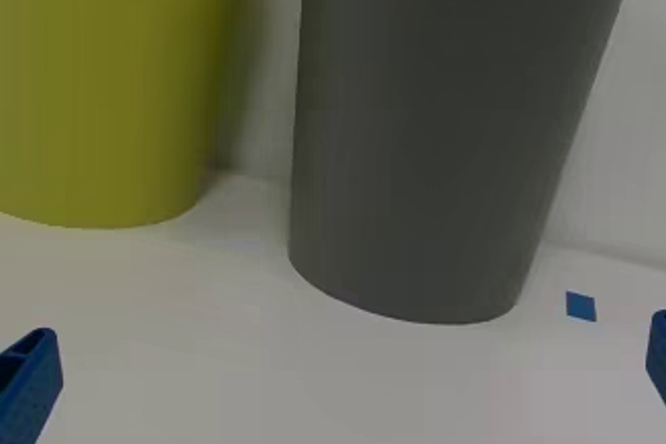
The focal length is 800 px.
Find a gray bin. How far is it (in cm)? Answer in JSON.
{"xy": [438, 102], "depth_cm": 42.2}
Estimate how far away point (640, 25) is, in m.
0.578
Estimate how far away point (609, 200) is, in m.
0.618
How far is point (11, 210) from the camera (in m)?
0.509
